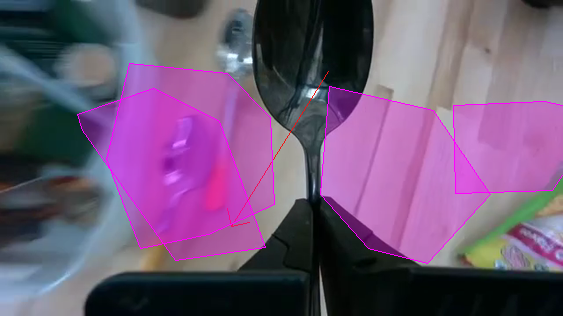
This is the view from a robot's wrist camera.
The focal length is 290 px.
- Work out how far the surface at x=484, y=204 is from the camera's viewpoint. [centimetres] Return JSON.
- {"answer_cm": 25.1}
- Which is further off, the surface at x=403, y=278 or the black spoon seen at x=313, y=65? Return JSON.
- {"answer": "black spoon seen at x=313, y=65"}
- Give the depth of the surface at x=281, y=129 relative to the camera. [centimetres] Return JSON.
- {"answer_cm": 24.9}
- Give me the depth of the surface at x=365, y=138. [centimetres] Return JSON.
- {"answer_cm": 25.3}
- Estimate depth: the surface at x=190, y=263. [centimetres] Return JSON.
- {"answer_cm": 22.7}
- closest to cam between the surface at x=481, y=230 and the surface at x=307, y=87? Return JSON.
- {"answer": "surface at x=307, y=87"}
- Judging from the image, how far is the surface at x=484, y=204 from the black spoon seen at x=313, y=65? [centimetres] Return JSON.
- {"answer_cm": 23.7}
